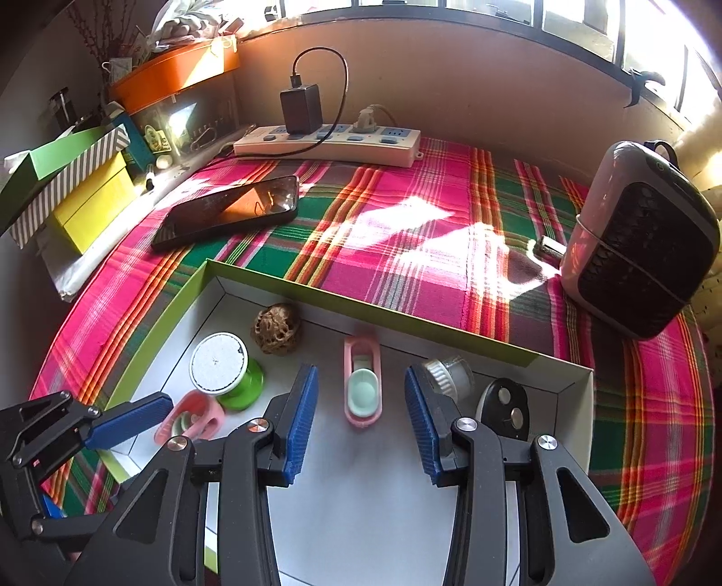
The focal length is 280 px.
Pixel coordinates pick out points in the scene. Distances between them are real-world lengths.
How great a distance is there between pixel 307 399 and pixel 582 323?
0.649 feet

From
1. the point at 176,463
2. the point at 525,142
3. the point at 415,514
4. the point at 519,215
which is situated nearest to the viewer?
the point at 176,463

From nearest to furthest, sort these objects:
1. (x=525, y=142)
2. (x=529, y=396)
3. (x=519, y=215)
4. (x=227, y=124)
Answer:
(x=529, y=396)
(x=519, y=215)
(x=525, y=142)
(x=227, y=124)

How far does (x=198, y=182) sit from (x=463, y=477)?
16.31 inches

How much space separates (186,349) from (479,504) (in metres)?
0.184

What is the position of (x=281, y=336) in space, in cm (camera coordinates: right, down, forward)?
(-4.1, 1.8, 14.2)

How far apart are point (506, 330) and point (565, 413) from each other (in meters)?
0.067

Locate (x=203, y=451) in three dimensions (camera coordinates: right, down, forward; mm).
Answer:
(-48, 46, 67)

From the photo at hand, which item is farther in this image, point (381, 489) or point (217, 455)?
point (381, 489)

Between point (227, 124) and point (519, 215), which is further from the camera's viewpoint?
point (227, 124)

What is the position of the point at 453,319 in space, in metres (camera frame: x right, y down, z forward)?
(0.059, 0.010, 0.168)

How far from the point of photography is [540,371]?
12.0cm

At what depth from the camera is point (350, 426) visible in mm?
132

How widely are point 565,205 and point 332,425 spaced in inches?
13.41

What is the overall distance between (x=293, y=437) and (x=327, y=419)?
0.064 m

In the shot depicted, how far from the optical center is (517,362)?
0.122m

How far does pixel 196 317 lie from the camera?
0.537 ft

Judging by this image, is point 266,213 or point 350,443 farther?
point 266,213

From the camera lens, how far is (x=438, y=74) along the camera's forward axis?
294 millimetres

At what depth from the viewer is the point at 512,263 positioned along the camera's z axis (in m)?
0.194

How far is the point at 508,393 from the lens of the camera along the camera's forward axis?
11.7 centimetres

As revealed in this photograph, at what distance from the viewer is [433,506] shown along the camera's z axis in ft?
0.343

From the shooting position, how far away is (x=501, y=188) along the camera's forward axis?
0.866ft
